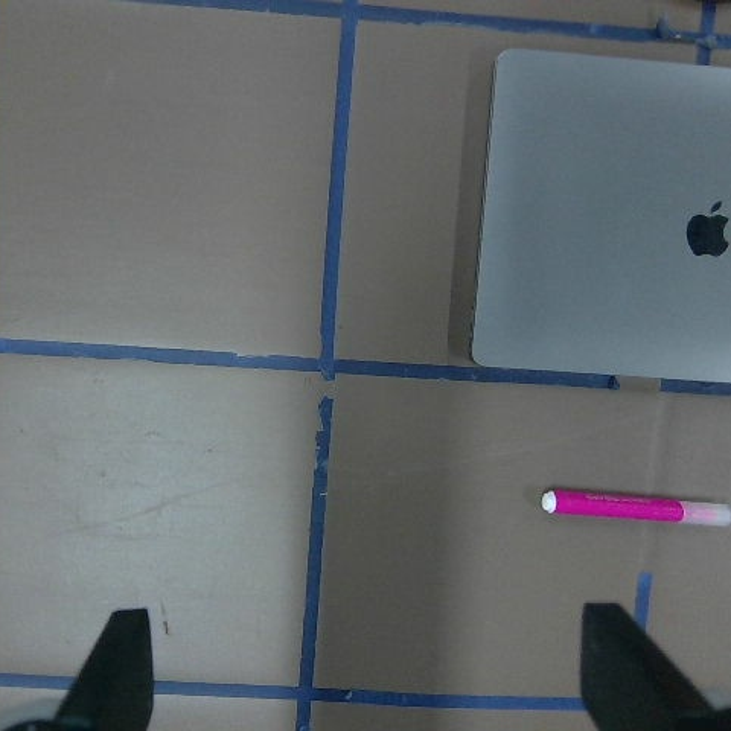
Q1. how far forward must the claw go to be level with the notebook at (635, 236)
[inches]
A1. 13.3

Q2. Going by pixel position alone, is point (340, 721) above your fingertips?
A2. no

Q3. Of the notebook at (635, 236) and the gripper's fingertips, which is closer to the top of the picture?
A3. the notebook at (635, 236)

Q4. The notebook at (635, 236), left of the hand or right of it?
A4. right

